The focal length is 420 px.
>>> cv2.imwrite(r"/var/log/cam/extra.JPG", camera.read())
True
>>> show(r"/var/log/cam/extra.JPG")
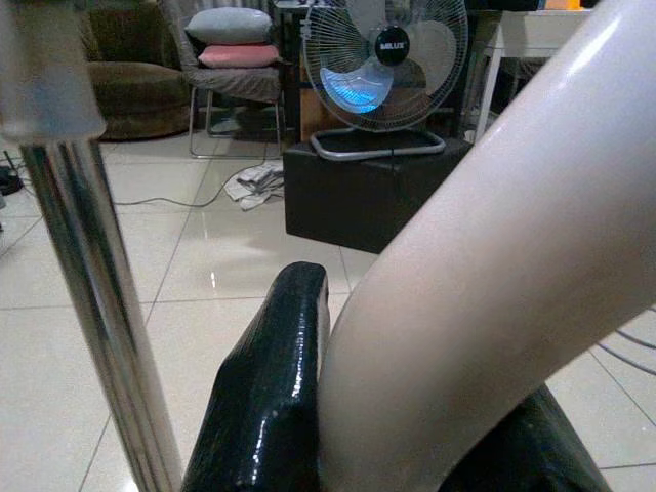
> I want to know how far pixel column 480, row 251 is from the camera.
6.2 cm.
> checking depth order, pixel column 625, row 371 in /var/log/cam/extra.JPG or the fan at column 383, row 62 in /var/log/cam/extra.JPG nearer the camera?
Should be pixel column 625, row 371 in /var/log/cam/extra.JPG.
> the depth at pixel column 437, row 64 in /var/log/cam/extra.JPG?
The camera is 105.8 cm from pixel column 437, row 64 in /var/log/cam/extra.JPG.
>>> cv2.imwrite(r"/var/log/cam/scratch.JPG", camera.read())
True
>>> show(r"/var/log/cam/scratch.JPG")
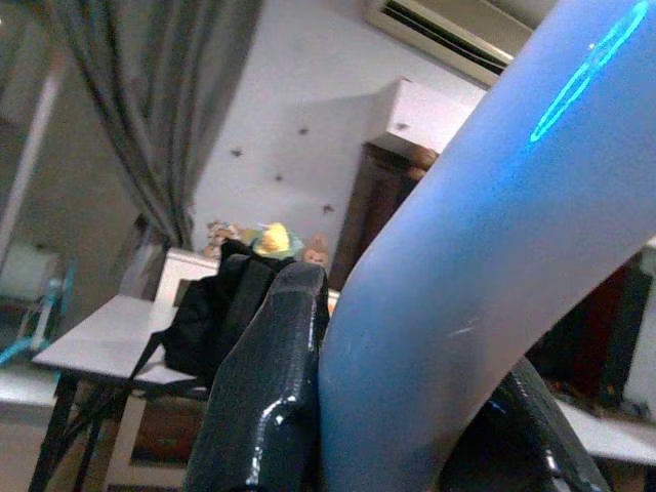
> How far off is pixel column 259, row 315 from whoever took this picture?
7.2 cm, roughly.
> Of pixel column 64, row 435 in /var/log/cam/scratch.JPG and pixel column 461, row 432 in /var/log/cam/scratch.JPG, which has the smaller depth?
Pixel column 461, row 432 in /var/log/cam/scratch.JPG is nearer.
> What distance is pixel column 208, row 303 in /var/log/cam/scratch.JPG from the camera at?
I'd say 82.3 cm.
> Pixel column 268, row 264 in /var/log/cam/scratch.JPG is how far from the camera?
I'd say 75.4 cm.
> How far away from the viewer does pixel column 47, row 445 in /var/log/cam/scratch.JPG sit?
Somewhere near 76.6 cm.
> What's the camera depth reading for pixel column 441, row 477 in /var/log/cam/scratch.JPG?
That's 6.3 cm.
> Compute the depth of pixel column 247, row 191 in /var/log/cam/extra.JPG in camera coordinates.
The depth is 148.0 cm.
